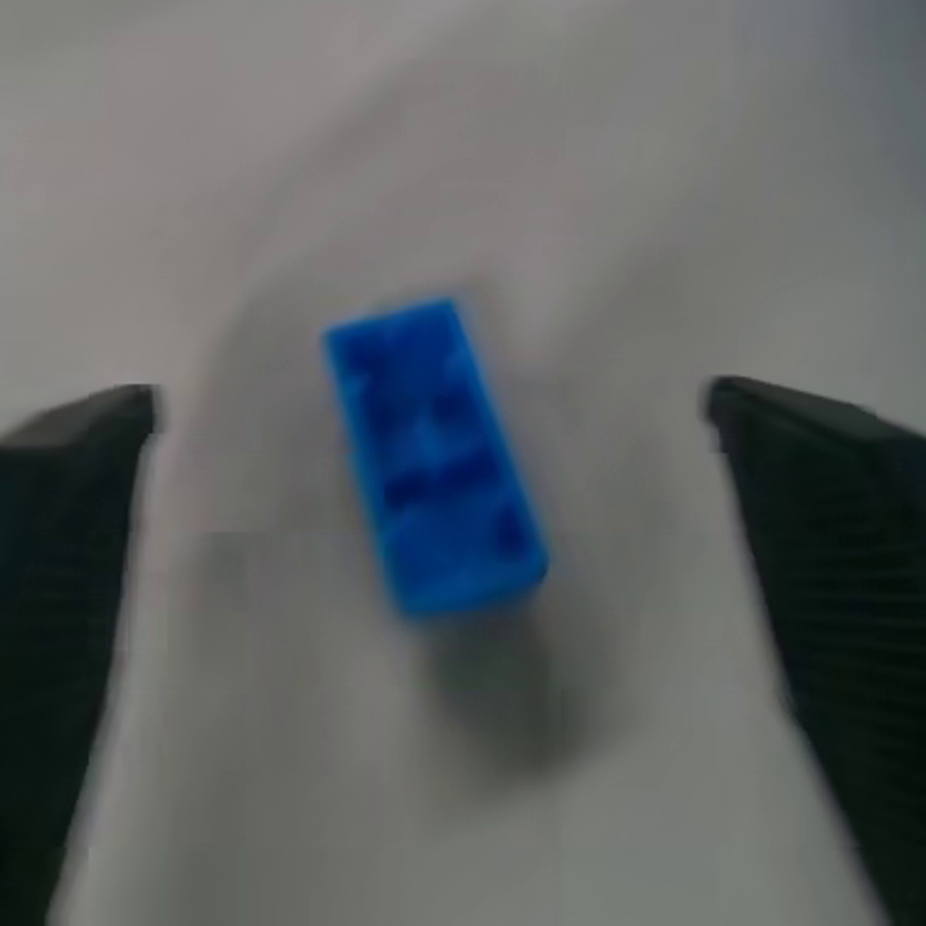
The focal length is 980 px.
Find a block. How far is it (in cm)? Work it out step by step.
Pixel: (439, 456)
Edge pixels: (358, 482), (507, 438)
Size in pixels = sqrt((507 - 358)^2 + (482 - 438)^2) = 155 px
Physical size ≈ 1.6 cm
Distance = focal length * physical size / size in pixels = 980 * 1.6 / 155 = 10.1 cm
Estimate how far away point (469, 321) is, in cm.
11.6
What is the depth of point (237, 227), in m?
0.127
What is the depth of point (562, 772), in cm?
9.6
